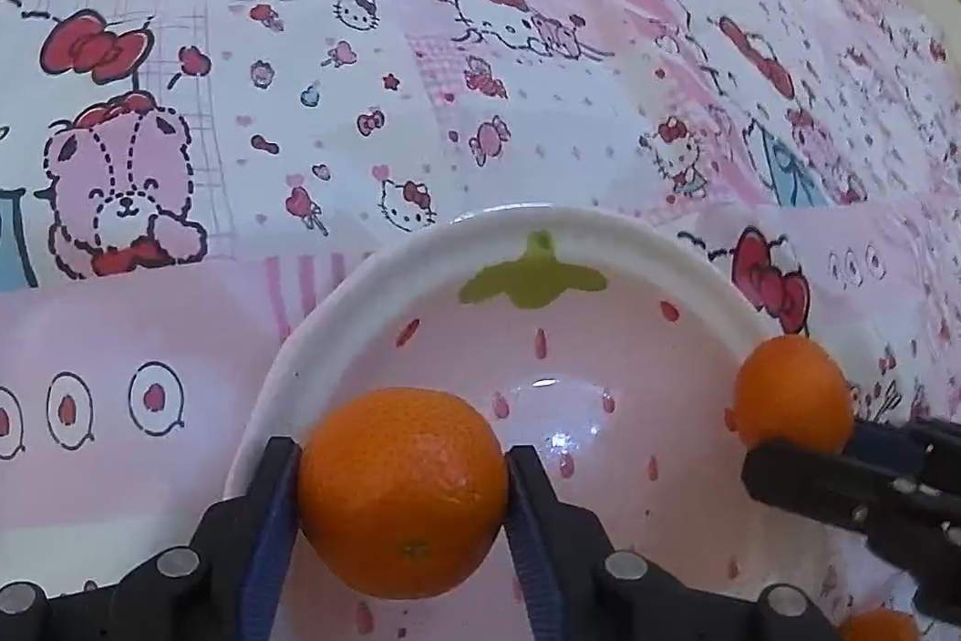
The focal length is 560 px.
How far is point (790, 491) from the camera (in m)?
0.120
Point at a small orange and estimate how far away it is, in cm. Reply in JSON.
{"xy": [403, 472], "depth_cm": 9.4}
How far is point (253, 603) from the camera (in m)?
0.072
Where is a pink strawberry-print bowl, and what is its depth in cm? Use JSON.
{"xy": [595, 341], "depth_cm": 17.6}
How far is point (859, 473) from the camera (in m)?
0.103
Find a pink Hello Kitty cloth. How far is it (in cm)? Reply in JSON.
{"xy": [134, 36], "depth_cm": 15.9}
